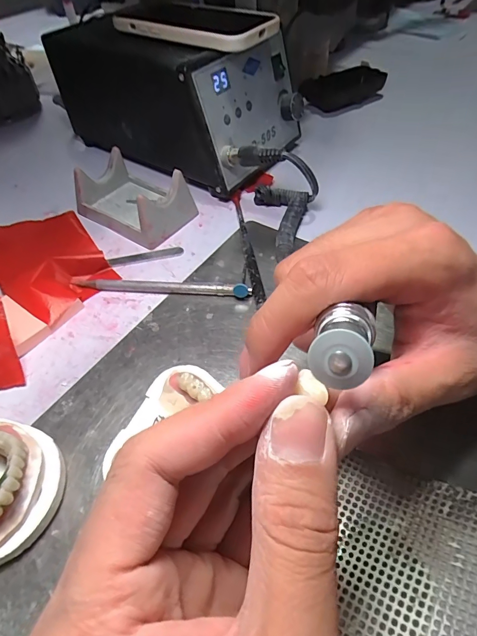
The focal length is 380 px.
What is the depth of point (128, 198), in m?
0.325
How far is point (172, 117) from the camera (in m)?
0.343
